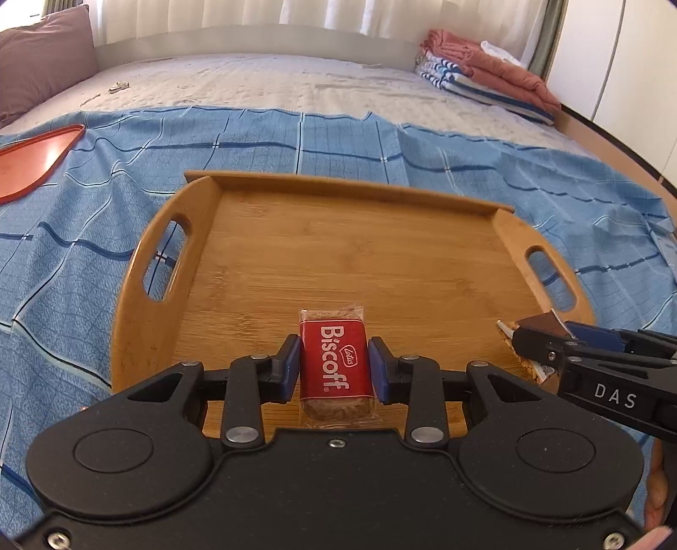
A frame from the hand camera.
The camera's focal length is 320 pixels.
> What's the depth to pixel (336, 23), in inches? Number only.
41.3
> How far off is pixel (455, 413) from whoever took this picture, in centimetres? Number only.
16.2
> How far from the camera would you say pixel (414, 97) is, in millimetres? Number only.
814
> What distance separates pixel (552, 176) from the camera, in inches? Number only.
21.2
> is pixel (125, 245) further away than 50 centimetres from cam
No.
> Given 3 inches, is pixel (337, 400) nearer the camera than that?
No.
